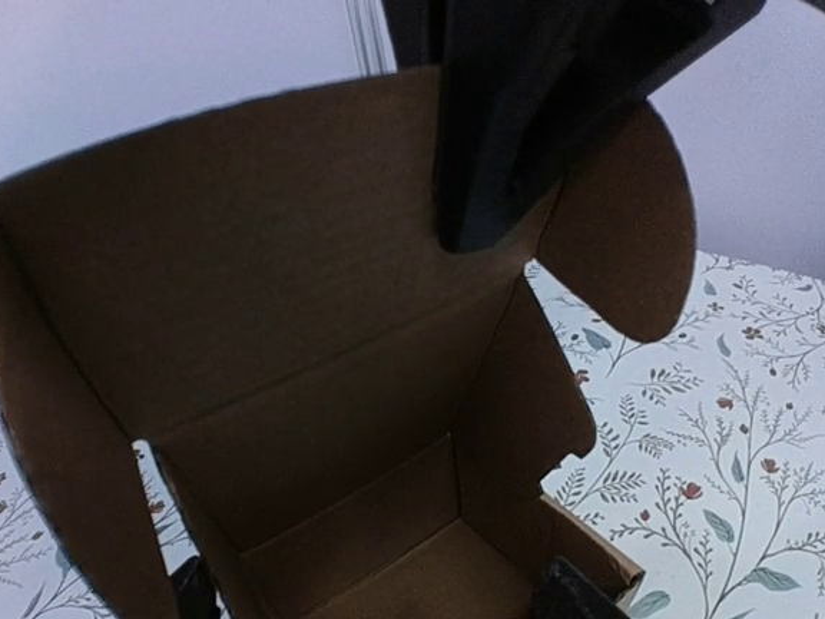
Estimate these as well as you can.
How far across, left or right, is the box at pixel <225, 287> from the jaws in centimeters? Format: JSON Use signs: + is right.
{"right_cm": -2.2}

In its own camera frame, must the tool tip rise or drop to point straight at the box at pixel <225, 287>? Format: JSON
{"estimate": "up"}

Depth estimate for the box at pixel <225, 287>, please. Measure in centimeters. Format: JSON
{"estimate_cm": 6.8}

